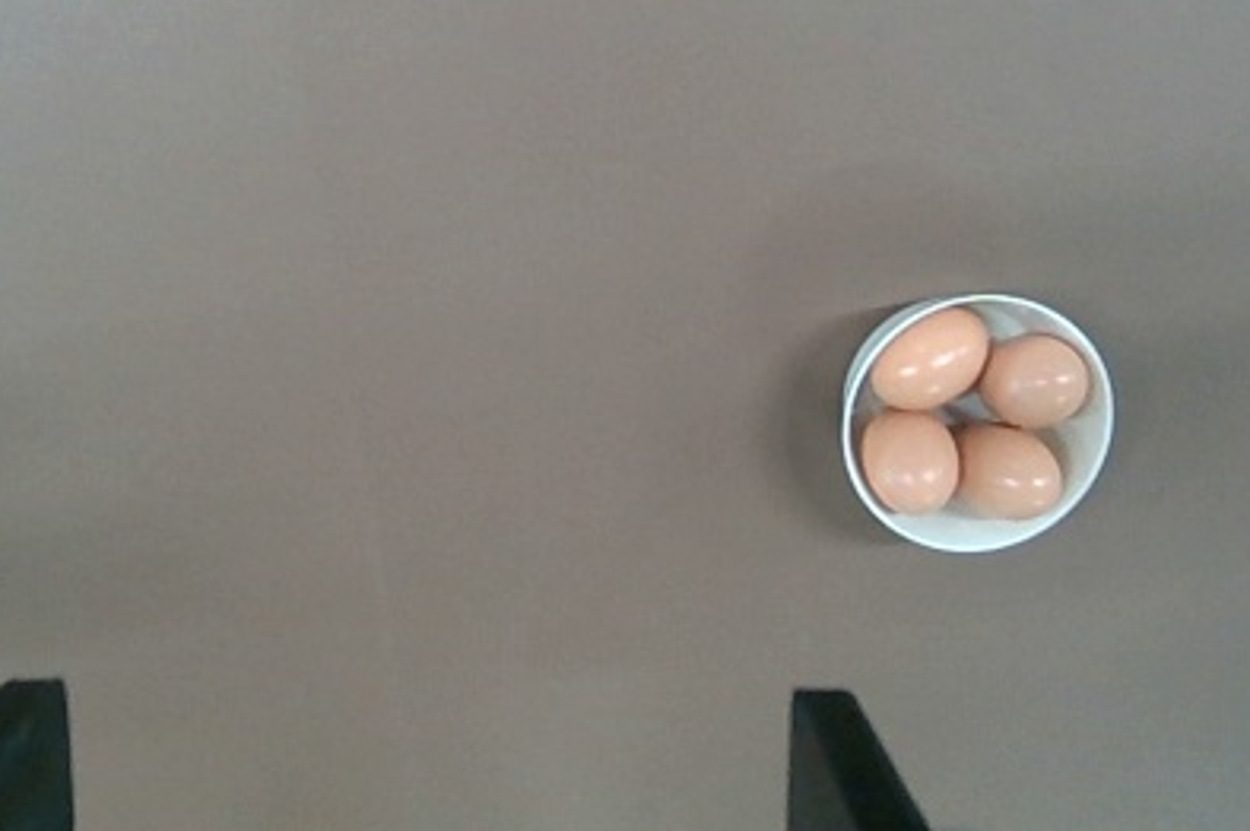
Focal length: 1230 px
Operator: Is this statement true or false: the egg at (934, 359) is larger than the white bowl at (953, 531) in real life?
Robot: false
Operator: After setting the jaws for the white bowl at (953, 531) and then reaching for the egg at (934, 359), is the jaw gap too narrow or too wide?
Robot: too wide
